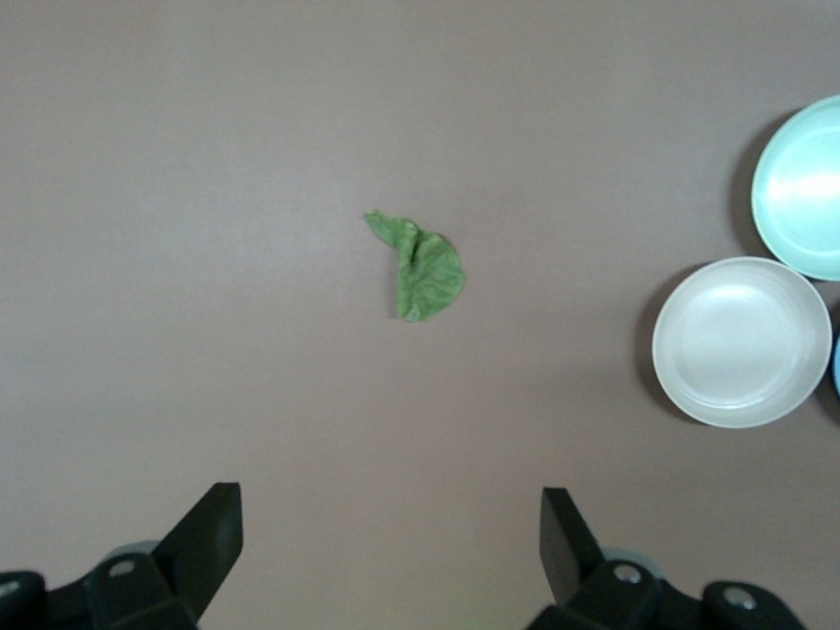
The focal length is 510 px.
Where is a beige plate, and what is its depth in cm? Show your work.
Pixel: (740, 341)
Opposite edges: (702, 421), (781, 264)
Apparent span = √((781 − 702)² + (421 − 264)²) = 176 px
Real span ≈ 19.8 cm
Distance from the camera = focal length × real span / apparent span = 510 × 19.8 / 176 = 57.4 cm
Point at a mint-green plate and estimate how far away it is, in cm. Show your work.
Pixel: (801, 184)
Opposite edges: (795, 114), (795, 269)
Apparent span = 269 − 114 = 155 px
Real span ≈ 16.7 cm
Distance from the camera = focal length × real span / apparent span = 510 × 16.7 / 155 = 54.9 cm
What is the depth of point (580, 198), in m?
0.589
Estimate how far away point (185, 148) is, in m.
0.607
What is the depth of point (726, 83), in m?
0.564
